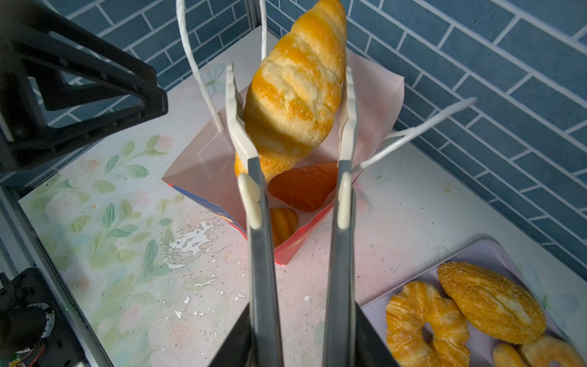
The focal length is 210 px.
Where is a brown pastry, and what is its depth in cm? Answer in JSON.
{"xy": [498, 306], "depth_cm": 32.9}
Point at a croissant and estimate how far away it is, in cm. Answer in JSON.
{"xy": [292, 103], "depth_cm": 13.0}
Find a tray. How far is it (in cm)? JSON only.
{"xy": [484, 254], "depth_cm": 41.2}
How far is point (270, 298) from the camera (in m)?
0.073
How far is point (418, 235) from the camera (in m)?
0.426
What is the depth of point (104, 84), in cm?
11.4
